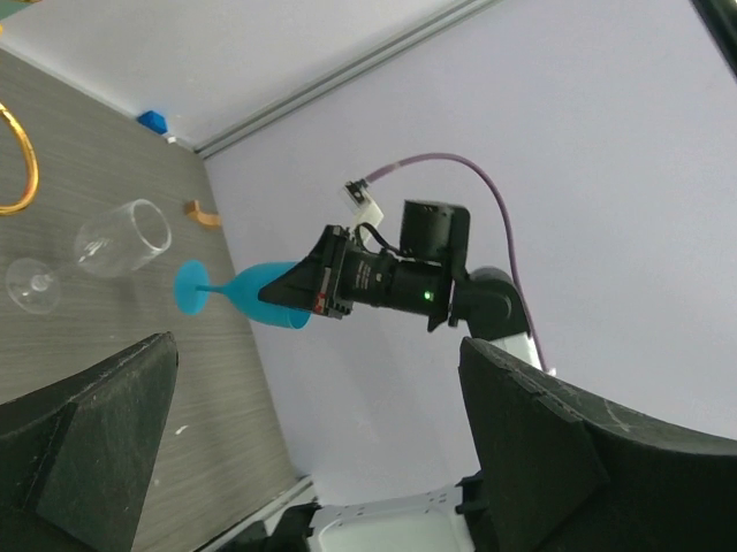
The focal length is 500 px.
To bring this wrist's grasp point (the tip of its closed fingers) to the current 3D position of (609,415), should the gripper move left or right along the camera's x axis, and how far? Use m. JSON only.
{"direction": "right", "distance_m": 0.057}

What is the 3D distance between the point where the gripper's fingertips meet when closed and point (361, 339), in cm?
80.6

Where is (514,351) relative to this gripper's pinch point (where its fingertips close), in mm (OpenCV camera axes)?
(158, 55, 354)

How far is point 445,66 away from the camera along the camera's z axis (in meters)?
0.96

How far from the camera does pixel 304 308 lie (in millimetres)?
553

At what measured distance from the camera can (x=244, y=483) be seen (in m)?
0.77

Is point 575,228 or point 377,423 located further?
point 377,423

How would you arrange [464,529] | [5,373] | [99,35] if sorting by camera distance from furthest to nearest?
1. [99,35]
2. [464,529]
3. [5,373]

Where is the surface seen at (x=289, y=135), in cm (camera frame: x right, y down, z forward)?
(-16.8, -29.7, 103.9)

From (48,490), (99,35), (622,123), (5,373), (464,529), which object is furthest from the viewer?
(622,123)

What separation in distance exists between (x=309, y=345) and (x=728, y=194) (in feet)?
2.41

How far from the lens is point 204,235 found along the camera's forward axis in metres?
0.94

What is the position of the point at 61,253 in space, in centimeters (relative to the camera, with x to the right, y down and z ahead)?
(-38.8, -2.8, 59.3)

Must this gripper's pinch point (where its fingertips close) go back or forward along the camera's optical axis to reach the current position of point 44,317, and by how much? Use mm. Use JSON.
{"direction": "forward", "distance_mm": 386}

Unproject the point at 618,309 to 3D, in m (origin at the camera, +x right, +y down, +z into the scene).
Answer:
(0.398, 0.055, 0.831)

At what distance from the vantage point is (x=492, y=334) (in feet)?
1.63

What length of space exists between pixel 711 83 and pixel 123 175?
947mm

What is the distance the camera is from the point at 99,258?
496 millimetres

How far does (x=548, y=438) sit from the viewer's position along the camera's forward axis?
0.300 feet

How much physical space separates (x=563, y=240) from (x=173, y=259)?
65.9 centimetres

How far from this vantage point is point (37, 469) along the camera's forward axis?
0.236 feet

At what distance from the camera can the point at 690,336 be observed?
80.0cm

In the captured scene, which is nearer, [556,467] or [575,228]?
[556,467]

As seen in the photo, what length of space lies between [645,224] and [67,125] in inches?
35.63

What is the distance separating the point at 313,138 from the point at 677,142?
63.8 centimetres

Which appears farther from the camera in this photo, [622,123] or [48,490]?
[622,123]

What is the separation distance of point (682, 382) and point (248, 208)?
32.89 inches
